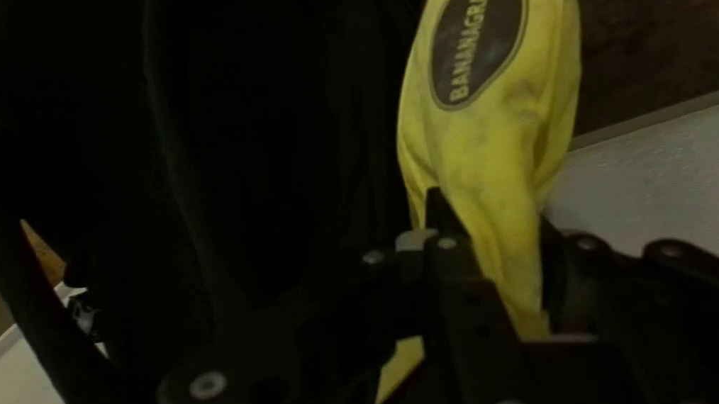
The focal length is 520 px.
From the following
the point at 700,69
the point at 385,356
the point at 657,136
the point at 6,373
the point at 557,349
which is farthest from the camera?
the point at 6,373

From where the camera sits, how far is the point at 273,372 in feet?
0.29

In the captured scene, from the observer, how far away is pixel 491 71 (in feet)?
0.51

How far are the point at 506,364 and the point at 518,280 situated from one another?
6.2 cm

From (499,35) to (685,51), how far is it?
284mm

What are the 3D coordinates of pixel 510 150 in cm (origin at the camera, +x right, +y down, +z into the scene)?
(4.4, -1.5, 14.9)

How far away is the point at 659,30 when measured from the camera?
35.6 centimetres

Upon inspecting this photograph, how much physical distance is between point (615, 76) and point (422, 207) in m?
0.28

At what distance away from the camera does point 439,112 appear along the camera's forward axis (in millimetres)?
163

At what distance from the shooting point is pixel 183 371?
0.290ft

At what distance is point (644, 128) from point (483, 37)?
305mm

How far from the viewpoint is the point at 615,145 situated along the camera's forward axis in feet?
1.34

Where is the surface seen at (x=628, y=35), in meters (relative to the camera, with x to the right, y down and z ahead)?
(0.194, -0.121, 0.362)

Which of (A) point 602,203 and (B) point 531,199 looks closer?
(B) point 531,199

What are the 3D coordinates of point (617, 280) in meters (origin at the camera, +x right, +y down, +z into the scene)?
(0.052, 0.016, 0.104)

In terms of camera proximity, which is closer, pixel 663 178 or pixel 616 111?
pixel 663 178

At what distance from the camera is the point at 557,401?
0.08 meters

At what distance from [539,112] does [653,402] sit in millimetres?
98

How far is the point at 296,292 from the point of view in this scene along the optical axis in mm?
109

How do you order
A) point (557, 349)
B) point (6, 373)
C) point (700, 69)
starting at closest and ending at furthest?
point (557, 349), point (700, 69), point (6, 373)

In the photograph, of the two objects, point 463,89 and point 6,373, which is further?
point 6,373

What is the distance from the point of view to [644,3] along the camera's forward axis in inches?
13.73
